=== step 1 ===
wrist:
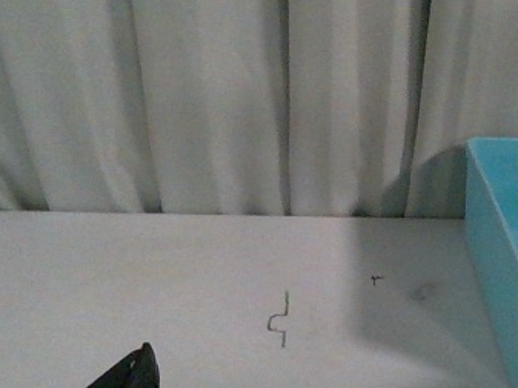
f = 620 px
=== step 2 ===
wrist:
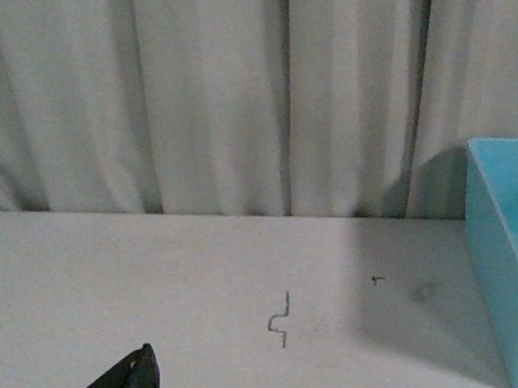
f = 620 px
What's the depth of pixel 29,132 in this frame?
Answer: Roughly 620 mm.
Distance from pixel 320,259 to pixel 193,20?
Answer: Looks like 241 mm.
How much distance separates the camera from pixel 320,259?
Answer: It's about 576 mm away.
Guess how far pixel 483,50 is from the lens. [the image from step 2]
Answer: It's 514 mm away.
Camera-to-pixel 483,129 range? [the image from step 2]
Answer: Maybe 561 mm.
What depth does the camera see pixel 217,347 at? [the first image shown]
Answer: It's about 481 mm away.
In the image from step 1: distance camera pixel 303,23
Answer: Depth: 525 mm.
